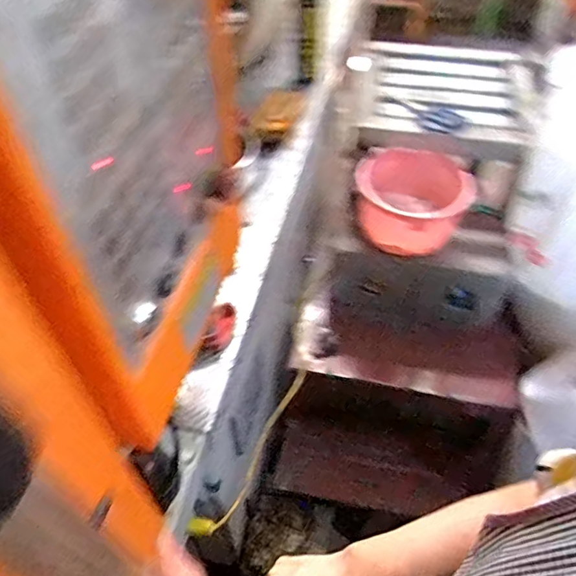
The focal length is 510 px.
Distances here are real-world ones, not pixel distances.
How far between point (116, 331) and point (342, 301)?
34.03 inches

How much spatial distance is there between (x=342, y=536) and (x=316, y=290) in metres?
0.557

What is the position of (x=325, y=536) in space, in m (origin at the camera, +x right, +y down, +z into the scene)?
(0.083, 0.546, 1.116)

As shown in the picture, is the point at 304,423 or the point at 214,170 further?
the point at 304,423

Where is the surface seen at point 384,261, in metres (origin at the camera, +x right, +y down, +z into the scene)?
(0.207, -0.056, 1.086)

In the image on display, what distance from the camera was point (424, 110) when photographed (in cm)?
108.7

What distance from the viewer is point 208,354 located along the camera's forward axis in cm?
71.3

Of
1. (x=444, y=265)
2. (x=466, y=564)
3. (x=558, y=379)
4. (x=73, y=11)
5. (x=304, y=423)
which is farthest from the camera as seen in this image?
(x=304, y=423)

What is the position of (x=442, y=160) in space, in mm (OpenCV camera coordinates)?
(326, -268, 1073)

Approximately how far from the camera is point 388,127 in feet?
3.500

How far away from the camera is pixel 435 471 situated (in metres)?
1.154

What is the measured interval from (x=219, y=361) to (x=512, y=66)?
100.7 cm

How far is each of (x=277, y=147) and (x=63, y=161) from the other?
784 mm

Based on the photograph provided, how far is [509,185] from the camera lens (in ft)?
3.523

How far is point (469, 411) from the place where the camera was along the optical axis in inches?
41.42

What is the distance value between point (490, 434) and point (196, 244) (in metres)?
0.845

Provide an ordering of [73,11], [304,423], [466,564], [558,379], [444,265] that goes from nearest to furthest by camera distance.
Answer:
[73,11] → [466,564] → [558,379] → [444,265] → [304,423]

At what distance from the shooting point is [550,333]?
111.0 cm

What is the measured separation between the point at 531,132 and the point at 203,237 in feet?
2.748

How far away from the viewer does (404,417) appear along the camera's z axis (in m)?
1.116

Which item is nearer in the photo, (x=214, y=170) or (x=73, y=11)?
(x=73, y=11)

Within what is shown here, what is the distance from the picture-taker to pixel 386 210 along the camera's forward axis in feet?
3.243

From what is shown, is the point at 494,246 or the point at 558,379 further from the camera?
the point at 494,246
